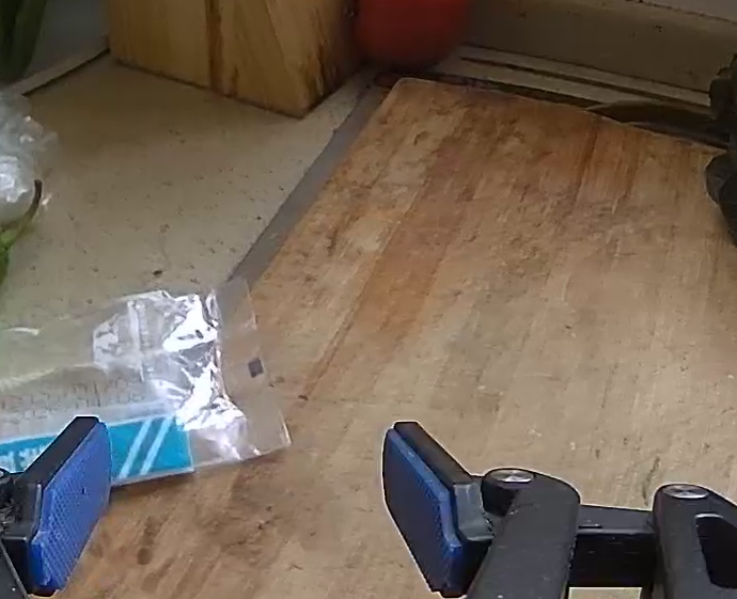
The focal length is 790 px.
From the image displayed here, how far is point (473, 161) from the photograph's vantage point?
1.155 feet

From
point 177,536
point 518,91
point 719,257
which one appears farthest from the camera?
point 518,91

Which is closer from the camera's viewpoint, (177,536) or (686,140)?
(177,536)

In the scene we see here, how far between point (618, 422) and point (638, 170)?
0.134m

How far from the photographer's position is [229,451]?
0.823 ft

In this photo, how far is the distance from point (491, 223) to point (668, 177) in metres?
0.088

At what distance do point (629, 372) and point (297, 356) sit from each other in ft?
0.387

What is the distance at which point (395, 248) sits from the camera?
318 mm

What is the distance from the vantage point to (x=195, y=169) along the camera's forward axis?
40.0cm

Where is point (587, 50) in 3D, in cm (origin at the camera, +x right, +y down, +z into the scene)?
(12.8, -13.8, 42.9)

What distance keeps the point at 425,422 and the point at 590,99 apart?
230 millimetres

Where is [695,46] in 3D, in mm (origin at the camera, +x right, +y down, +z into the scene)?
(185, -135, 402)

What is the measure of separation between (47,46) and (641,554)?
0.509 metres

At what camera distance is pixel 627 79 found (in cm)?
42.3

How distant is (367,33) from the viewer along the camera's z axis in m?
0.421

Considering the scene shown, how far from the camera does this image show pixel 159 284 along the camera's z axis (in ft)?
1.130

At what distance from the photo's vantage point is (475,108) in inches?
14.91

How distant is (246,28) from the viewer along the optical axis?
39.6cm

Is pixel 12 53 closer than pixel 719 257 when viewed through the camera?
No

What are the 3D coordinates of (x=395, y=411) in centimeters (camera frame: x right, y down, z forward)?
(0.9, 3.7, 26.6)

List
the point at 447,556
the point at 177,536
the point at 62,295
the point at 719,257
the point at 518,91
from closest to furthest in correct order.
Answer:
the point at 447,556, the point at 177,536, the point at 719,257, the point at 62,295, the point at 518,91

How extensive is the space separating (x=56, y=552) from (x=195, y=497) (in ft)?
0.513

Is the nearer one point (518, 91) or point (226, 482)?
point (226, 482)
